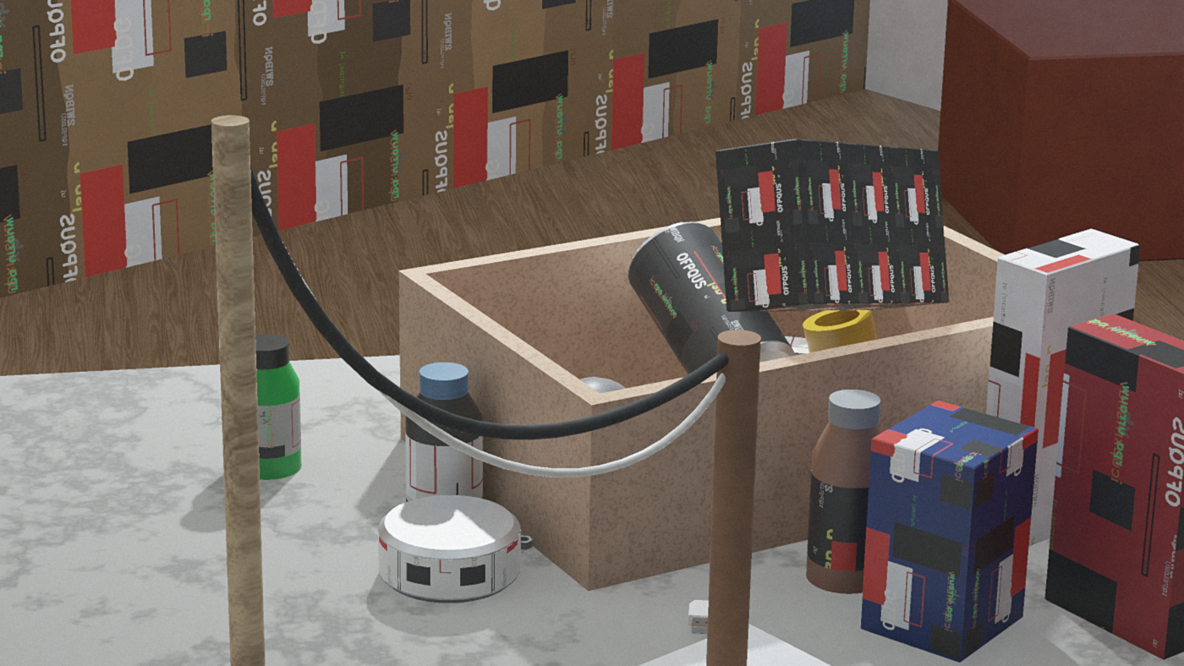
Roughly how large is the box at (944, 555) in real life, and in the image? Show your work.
True size ≈ 14.3 cm
Edge pixels: (936, 654), (957, 405)
Size in the image = √((957 − 936)² + (654 − 405)²) = 250 px
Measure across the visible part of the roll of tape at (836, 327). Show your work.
True size ≈ 4.7 cm
Edge pixels: (805, 334), (873, 320)
Size in the image = √((873 − 805)² + (334 − 320)²) = 69 px
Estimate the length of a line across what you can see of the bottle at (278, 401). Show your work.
True size ≈ 9.3 cm
Edge pixels: (276, 334), (281, 477)
Size in the image = √((281 − 276)² + (477 − 334)²) = 143 px
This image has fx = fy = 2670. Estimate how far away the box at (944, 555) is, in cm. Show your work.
Depth = focal length × true size / size in the image = 2670 × 14.3 / 250 = 152.7 cm
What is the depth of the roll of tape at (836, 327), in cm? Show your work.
Depth = focal length × true size / size in the image = 2670 × 4.7 / 69 = 181.9 cm
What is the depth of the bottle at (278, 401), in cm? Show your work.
Depth = focal length × true size / size in the image = 2670 × 9.3 / 143 = 173.6 cm
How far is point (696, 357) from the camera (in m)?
1.713
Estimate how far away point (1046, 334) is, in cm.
160.7
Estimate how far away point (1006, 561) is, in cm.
153.0
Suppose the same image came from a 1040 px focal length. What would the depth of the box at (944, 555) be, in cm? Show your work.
Depth = focal length × true size / size in the image = 1040 × 14.3 / 250 = 59.5 cm
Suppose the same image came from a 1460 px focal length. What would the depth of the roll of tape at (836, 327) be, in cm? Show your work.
Depth = focal length × true size / size in the image = 1460 × 4.7 / 69 = 99.4 cm
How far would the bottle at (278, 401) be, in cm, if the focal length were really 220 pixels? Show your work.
Depth = focal length × true size / size in the image = 220 × 9.3 / 143 = 14.3 cm
